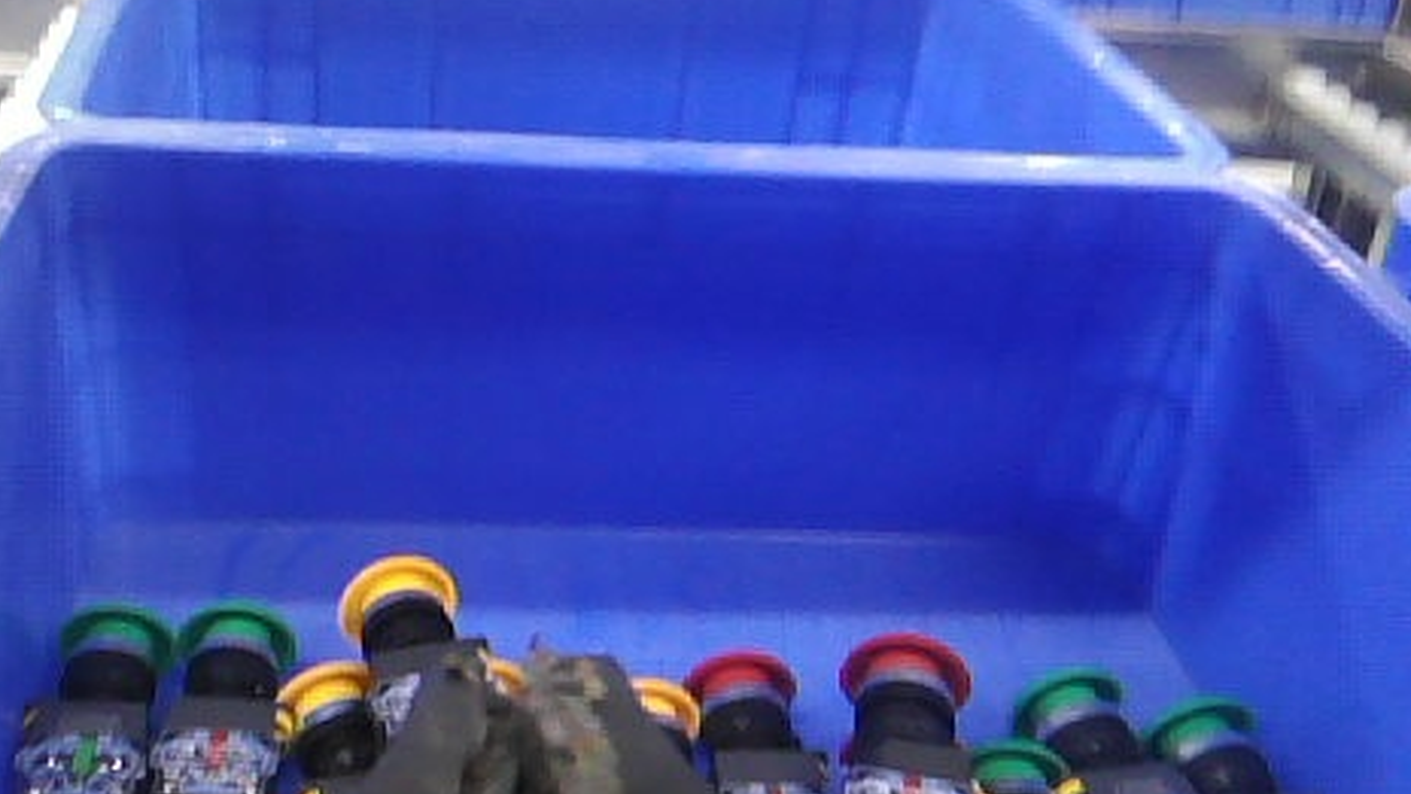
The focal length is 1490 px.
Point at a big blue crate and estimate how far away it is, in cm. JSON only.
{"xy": [238, 13], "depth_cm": 80.9}
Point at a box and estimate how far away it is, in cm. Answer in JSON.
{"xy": [697, 403], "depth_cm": 55.8}
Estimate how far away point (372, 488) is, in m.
0.574
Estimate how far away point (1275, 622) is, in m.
0.491
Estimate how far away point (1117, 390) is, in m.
0.563
